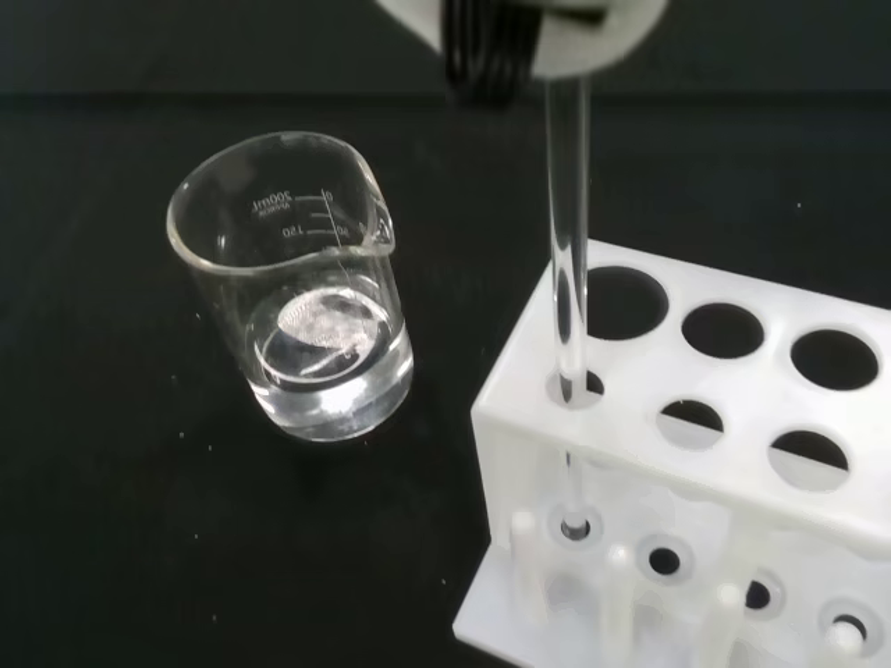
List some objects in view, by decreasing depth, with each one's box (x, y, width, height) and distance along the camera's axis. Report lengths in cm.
clear glass beaker: [167, 132, 246, 309], 32.5 cm
white test tube rack: [454, 242, 437, 426], 20.6 cm

